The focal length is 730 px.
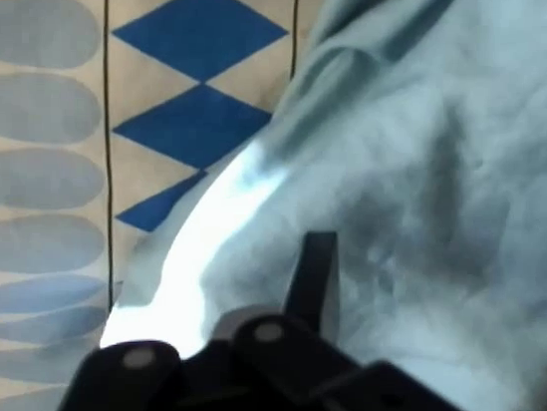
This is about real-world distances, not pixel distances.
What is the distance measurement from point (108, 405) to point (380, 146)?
0.254ft

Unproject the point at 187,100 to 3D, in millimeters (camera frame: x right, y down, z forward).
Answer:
(-21, -27, 193)

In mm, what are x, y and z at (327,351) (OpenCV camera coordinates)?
(8, 22, 110)

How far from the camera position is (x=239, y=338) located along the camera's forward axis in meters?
0.116

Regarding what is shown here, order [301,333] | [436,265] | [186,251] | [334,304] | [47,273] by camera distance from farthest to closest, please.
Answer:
1. [47,273]
2. [186,251]
3. [436,265]
4. [334,304]
5. [301,333]

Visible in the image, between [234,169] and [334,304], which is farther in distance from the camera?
[234,169]

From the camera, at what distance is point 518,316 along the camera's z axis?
0.162m

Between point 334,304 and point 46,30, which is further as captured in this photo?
point 46,30

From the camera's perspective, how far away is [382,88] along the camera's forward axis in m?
0.161

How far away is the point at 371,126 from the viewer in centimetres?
15.6

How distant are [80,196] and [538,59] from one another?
0.123 m

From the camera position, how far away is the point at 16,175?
19.8cm

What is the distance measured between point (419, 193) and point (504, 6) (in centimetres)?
4.3

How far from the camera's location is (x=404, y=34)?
16.0cm

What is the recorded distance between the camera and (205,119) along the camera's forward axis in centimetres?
19.6

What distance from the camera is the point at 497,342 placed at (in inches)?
6.49
